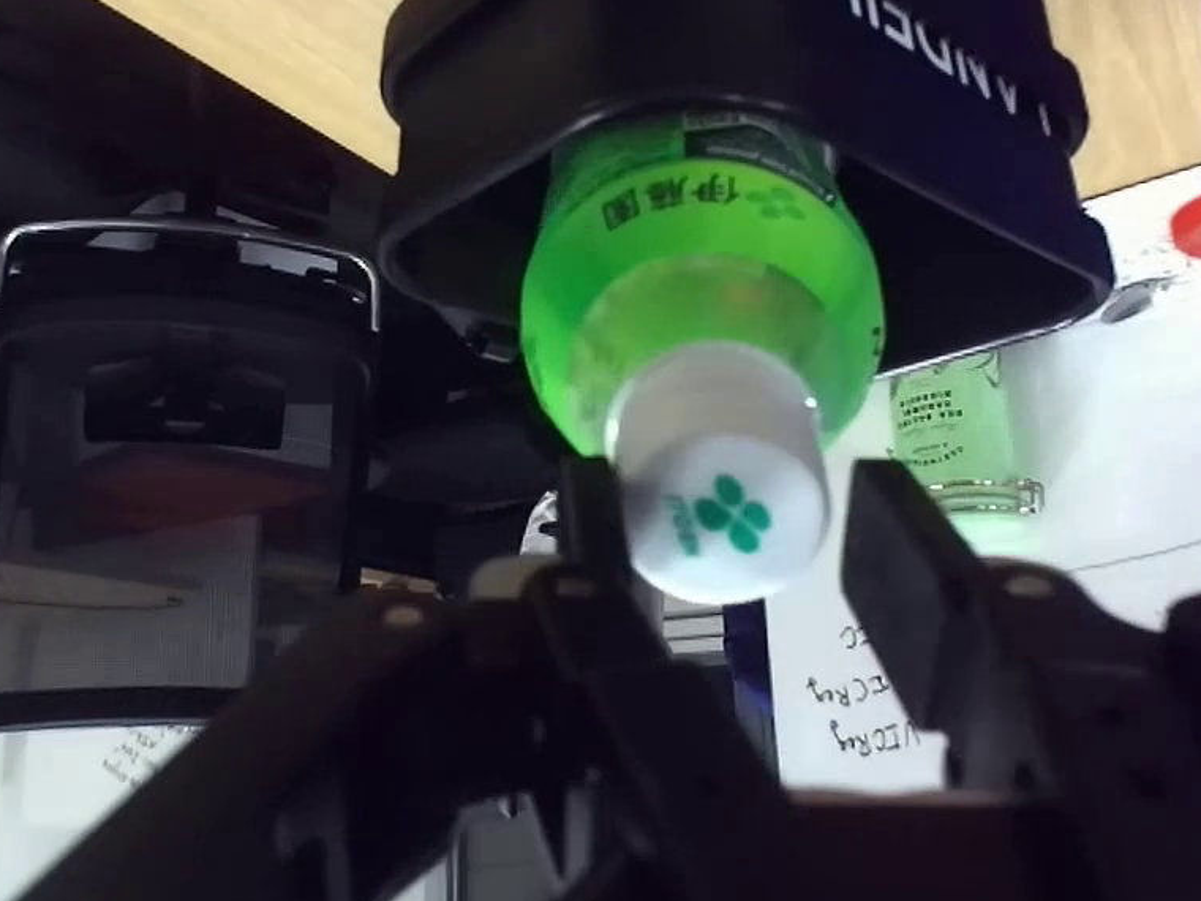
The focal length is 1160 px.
Q1. How far back from the lens is the bottle at <699, 290>?
a) 502 millimetres
b) 303 millimetres
c) 183 millimetres
A1. c) 183 millimetres

Q2. What depth does the camera see the cap at <713, 424> at?
a) 158 millimetres
b) 321 millimetres
c) 655 millimetres
A2. a) 158 millimetres

Q3. To pick up the cap at <713, 424>, how wide is it across?
a) 246 millimetres
b) 57 millimetres
c) 118 millimetres
d) 27 millimetres
A3. d) 27 millimetres

